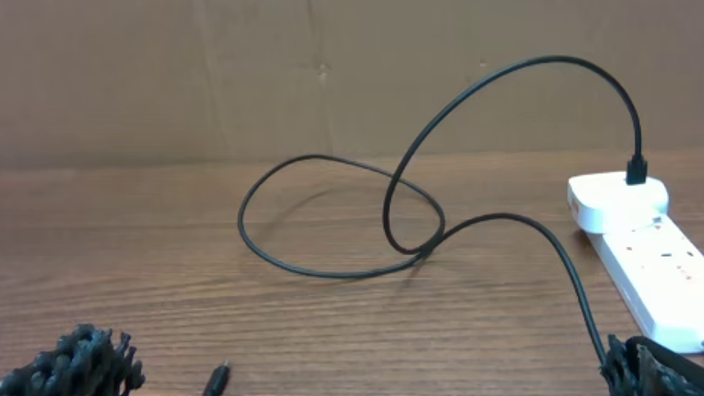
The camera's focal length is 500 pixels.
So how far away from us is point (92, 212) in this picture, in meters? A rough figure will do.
It's roughly 0.60 m from the lens.
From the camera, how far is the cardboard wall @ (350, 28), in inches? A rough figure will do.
Roughly 22 in from the viewpoint.
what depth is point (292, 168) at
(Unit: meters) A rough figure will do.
It's roughly 0.63 m from the lens.
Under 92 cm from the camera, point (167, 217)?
yes
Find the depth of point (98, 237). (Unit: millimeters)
About 539 mm.
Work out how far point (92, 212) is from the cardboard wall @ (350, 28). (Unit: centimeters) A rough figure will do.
About 37 cm apart.
